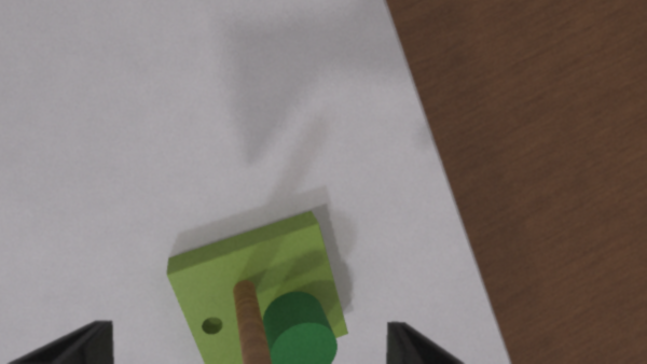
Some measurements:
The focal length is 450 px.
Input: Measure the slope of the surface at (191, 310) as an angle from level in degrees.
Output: 0
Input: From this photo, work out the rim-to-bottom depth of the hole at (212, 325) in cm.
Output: 0.6
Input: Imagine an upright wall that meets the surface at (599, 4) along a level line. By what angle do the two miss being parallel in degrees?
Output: 90
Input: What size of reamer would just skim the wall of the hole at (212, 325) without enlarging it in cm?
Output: 0.9
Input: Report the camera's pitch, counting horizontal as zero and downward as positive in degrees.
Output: 65
